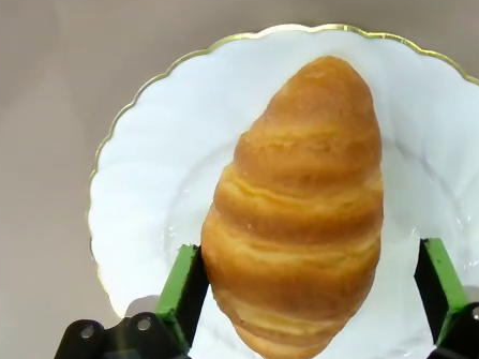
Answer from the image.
I'd like to know the width of the bread at pixel (x=299, y=203). Give it in mm. Tell me briefly. Answer: It's about 60mm across.
Can you tell me whether the plate at pixel (x=464, y=169) or the bread at pixel (x=299, y=203) is closer to the camera? Tell me briefly. Answer: The nearer one is the bread.
